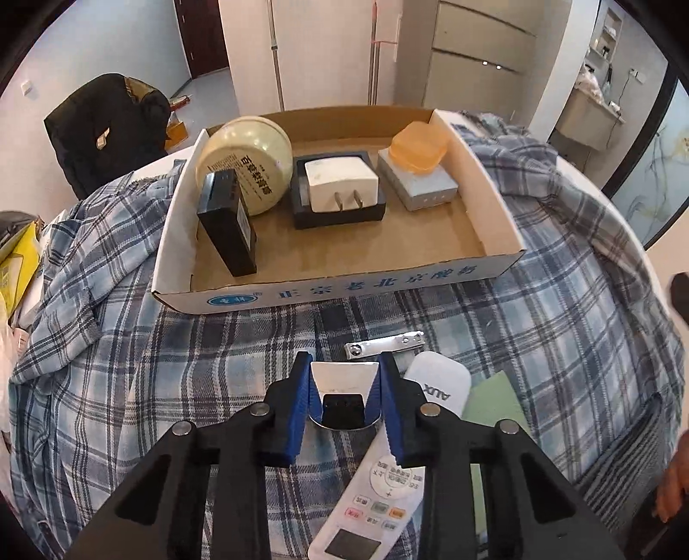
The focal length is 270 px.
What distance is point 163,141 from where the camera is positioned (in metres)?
0.964

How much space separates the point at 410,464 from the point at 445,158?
252 millimetres

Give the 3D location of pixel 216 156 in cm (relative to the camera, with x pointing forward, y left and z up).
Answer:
(14.1, 8.3, 8.7)

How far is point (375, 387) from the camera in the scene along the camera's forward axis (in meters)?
0.109

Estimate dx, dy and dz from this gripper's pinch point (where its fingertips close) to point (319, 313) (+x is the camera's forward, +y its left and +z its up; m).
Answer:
(0.036, 0.015, 0.020)

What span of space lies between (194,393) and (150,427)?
47 mm

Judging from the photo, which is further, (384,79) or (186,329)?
(384,79)

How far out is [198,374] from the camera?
14.4cm

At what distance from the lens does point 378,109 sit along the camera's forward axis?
21.6 cm

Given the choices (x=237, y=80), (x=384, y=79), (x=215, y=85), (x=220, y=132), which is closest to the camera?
(x=220, y=132)

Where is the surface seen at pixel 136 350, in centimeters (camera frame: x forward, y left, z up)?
(14.6, 15.3, -4.4)

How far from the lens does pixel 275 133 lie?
0.160 metres

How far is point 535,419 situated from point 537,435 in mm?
13

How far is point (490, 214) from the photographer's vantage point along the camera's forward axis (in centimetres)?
17.6

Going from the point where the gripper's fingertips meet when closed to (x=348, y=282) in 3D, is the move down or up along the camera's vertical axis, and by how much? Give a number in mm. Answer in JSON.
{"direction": "up", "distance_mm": 39}

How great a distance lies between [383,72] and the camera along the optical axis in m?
1.125

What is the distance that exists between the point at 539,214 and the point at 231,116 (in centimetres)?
227.5

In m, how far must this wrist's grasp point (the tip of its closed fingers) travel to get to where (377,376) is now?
0.025

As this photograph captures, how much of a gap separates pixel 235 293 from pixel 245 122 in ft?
0.397

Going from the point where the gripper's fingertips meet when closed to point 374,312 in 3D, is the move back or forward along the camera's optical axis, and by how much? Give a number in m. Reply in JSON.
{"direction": "forward", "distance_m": 0.037}

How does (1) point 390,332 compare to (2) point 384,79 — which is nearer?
(1) point 390,332

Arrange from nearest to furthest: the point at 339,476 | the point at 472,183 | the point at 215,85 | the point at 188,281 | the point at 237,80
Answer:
1. the point at 339,476
2. the point at 188,281
3. the point at 472,183
4. the point at 237,80
5. the point at 215,85

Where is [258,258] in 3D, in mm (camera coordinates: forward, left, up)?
(183, 62, 24)

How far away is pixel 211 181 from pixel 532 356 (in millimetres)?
239

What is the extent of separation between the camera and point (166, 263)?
140mm

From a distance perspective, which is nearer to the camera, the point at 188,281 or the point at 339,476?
the point at 339,476

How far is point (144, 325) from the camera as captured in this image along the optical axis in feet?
0.503
